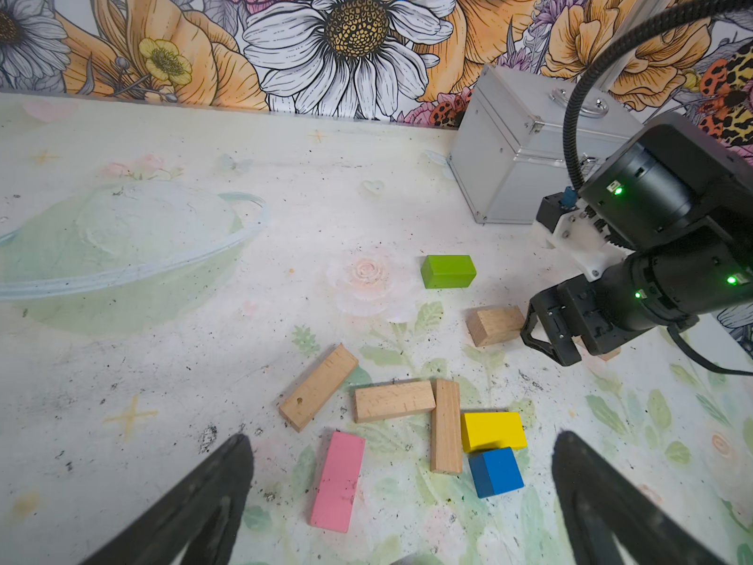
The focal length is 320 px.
[request] Width across the pink painted slab, please.
[reply] 2.9 centimeters
[request] Camera-to-yellow block range?
[reply] 30.1 centimeters
[request] Between the pink painted slab @ column 339, row 481 and the blue cube @ column 494, row 472, what's the distance?
[reply] 12.7 centimeters
